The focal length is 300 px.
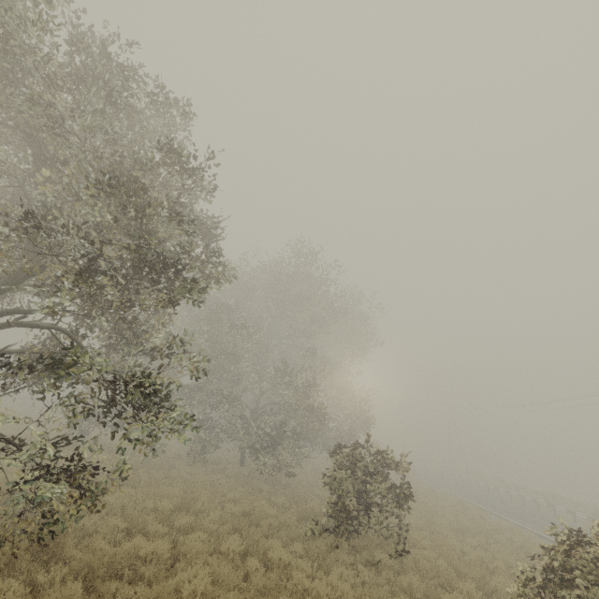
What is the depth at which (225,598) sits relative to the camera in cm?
634

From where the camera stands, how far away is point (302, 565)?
799 centimetres

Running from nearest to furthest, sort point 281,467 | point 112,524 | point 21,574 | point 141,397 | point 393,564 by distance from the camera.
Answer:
point 141,397 < point 21,574 < point 112,524 < point 393,564 < point 281,467

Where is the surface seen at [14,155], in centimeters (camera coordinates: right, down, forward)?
(-717, -361, 753)

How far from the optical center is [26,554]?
6066 millimetres

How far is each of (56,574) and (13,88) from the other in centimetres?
993

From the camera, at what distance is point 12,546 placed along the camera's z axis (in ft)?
19.3

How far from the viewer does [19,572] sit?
570 cm

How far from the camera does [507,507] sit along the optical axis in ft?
80.4

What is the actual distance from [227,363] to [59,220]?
13.8 meters

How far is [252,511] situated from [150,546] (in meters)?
5.40

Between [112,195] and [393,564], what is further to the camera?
[393,564]

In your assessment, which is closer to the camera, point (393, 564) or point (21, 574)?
point (21, 574)

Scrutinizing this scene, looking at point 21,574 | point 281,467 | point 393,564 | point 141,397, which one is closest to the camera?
point 141,397

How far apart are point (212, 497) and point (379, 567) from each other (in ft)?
24.4

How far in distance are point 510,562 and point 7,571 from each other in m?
15.3

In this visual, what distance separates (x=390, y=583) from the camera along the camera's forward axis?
8172 mm

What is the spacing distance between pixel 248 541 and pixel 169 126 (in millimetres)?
13241

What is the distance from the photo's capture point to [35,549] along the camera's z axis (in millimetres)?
6402

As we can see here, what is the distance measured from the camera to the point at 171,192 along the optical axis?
27.8 feet

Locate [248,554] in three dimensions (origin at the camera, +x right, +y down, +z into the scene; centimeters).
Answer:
(-146, 730, 858)

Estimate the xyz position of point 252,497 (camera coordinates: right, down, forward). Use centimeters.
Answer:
(-206, 864, 1308)

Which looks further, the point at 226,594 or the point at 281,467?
the point at 281,467
